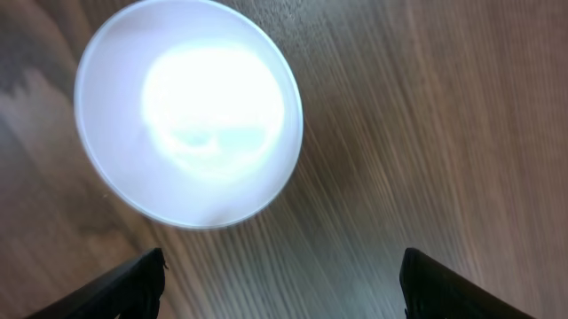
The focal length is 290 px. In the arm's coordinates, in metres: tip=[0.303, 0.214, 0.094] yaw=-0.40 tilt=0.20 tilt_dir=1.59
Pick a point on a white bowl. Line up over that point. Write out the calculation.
White bowl: pixel (188, 103)
Spot straight below the gripper: (296, 166)
Offset right in the image ≈ -0.072 m
Offset up in the image ≈ 0.042 m
Image right, in the arm's axes = (cos(yaw), sin(yaw)) = (cos(-0.40), sin(-0.40)) = (0.921, -0.389)
Image up, in the arm's axes = (-sin(yaw), cos(yaw)) = (0.389, 0.921)
Move = offset right * image right + offset up * image up = -0.072 * (0.921, -0.389) + 0.042 * (0.389, 0.921) = (-0.050, 0.067) m
Goal = tip + move = (0.303, 0.214) + (-0.050, 0.067) = (0.253, 0.281) m
Distance to move = sqrt((-0.050)^2 + 0.067^2) = 0.084 m
Lined up already (within 0.02 m)? 0.084 >= 0.02, so no
